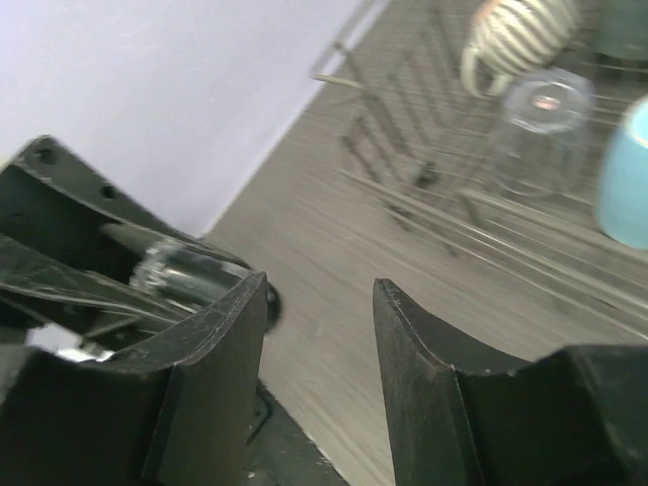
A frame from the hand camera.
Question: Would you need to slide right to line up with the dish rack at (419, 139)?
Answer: Yes

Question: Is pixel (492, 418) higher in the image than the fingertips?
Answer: No

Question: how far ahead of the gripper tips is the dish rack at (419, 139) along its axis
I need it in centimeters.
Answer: 38.0 cm

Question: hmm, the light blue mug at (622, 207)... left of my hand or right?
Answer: Right

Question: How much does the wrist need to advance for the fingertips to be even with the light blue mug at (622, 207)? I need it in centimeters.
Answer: 13.0 cm

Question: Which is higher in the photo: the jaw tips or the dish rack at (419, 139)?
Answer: The dish rack at (419, 139)

